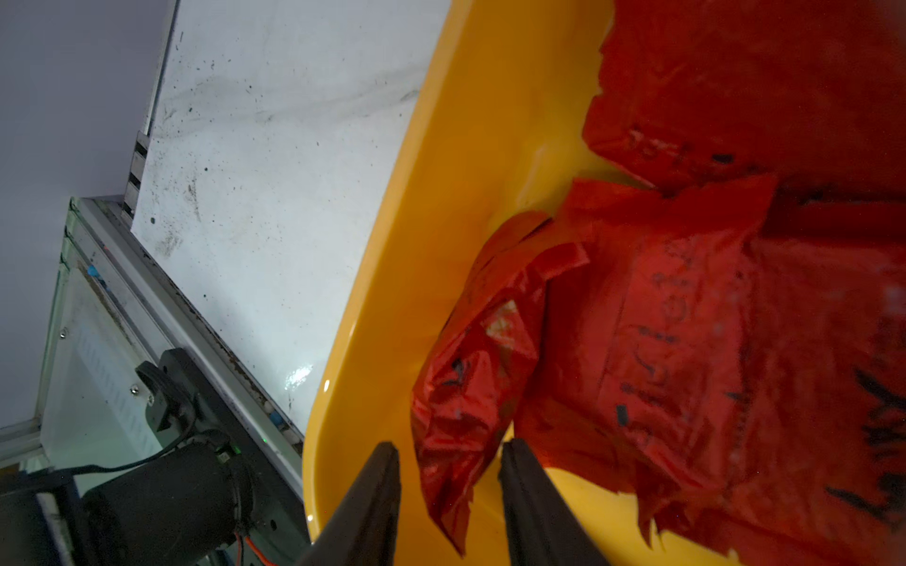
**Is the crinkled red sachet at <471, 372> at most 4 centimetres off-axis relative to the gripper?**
Yes

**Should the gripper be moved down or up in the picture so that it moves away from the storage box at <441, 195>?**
Down

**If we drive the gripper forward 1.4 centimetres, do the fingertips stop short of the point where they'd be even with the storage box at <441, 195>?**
Yes

